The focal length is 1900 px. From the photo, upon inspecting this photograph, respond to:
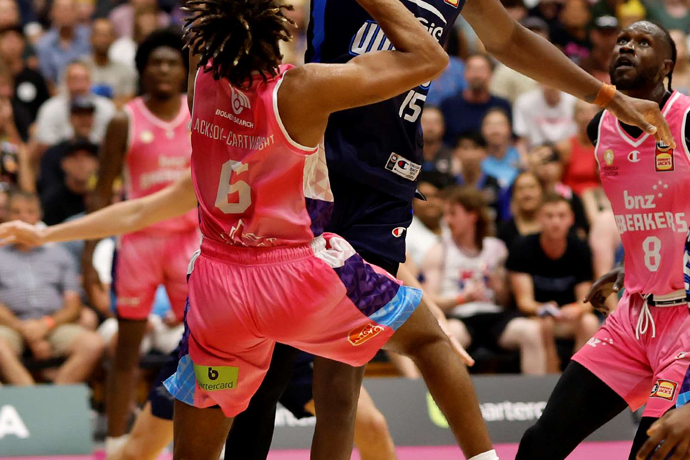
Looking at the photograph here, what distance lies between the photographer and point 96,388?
12597 mm

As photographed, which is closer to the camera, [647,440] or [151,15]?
[647,440]

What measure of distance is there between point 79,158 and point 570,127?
153 inches

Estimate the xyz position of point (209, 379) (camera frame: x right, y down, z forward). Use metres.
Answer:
(-0.39, 0.43, 5.46)

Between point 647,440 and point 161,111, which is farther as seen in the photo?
point 161,111

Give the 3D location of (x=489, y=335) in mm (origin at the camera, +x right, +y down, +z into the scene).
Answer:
(953, 696, 12578)

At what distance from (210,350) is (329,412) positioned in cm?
59

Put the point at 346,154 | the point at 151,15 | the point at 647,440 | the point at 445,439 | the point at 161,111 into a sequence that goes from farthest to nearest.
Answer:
the point at 151,15 > the point at 445,439 > the point at 161,111 > the point at 346,154 > the point at 647,440

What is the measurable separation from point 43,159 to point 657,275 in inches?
290

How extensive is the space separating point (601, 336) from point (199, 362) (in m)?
1.60

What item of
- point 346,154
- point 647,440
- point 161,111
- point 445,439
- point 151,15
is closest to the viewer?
point 647,440

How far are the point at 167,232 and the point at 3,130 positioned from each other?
406cm

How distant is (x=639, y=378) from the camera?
20.7 feet

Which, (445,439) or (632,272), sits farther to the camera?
(445,439)

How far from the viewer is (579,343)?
41.1 feet

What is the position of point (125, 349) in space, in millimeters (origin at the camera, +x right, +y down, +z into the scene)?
(-1153, 626, 10011)

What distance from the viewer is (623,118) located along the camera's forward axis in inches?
250

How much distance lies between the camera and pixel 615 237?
12.8m

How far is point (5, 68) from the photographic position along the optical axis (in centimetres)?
1425

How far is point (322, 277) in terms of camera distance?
5.42 metres

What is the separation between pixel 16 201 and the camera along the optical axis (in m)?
12.3

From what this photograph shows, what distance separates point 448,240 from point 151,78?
11.9ft

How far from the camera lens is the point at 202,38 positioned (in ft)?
17.4
